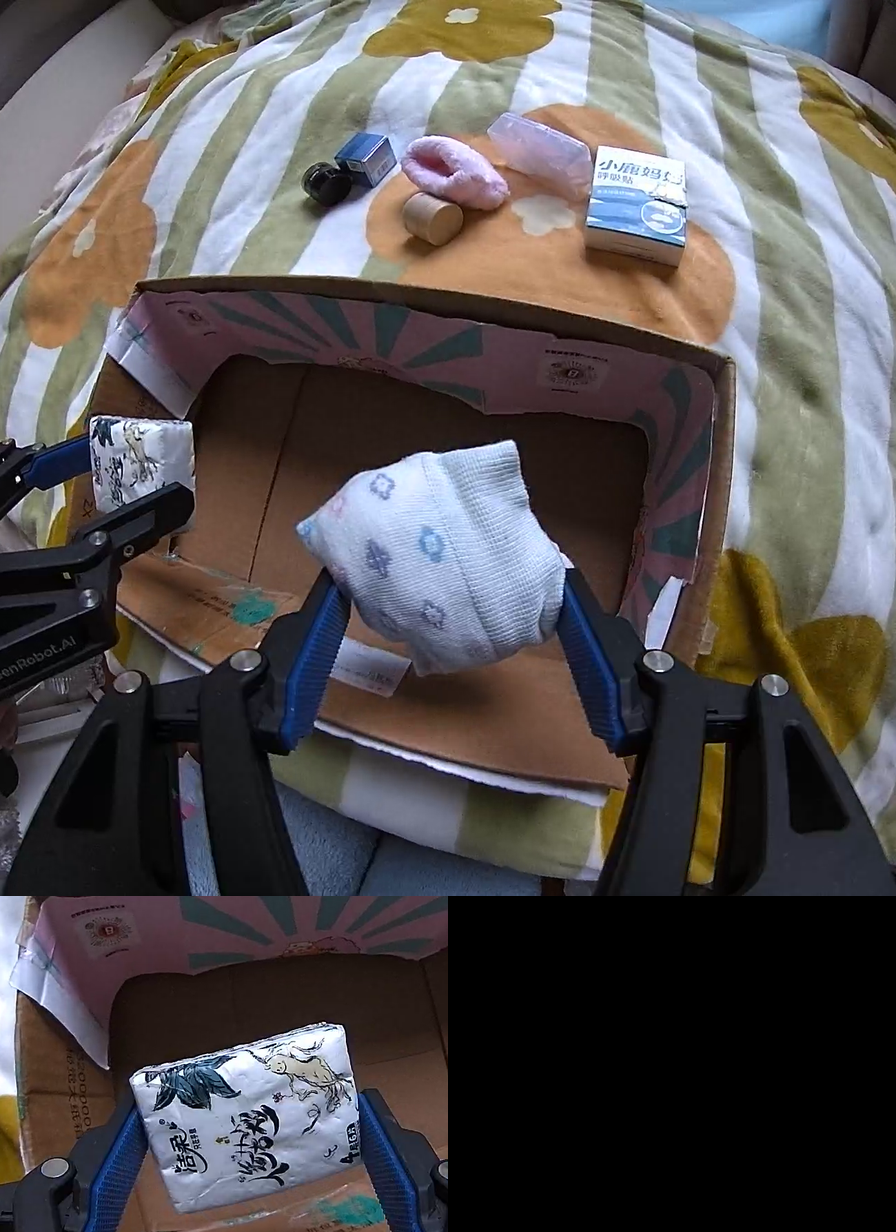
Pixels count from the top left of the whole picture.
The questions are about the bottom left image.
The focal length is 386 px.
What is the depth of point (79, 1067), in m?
0.189
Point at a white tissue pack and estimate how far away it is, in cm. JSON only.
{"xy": [248, 1114], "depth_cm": 10.7}
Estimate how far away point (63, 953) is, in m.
0.175
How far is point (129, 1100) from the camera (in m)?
0.108
